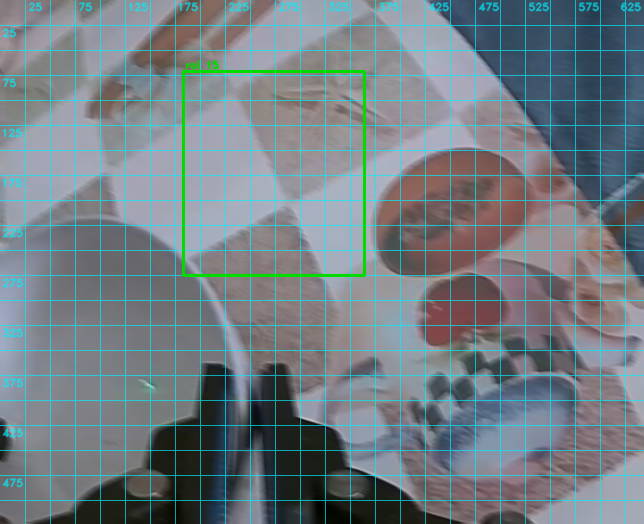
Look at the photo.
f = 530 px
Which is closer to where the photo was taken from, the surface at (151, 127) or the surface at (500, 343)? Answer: the surface at (500, 343)
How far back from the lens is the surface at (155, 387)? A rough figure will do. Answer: about 14 centimetres
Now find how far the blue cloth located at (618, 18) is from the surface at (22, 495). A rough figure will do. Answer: about 27 centimetres
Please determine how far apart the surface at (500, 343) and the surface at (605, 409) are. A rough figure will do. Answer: about 4 centimetres
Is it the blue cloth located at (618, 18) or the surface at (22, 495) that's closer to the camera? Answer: the surface at (22, 495)
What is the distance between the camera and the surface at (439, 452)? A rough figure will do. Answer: about 14 centimetres
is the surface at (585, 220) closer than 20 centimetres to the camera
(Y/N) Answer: Y
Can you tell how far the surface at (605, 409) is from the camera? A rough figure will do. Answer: about 13 centimetres
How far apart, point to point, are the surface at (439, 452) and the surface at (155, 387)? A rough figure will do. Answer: about 8 centimetres
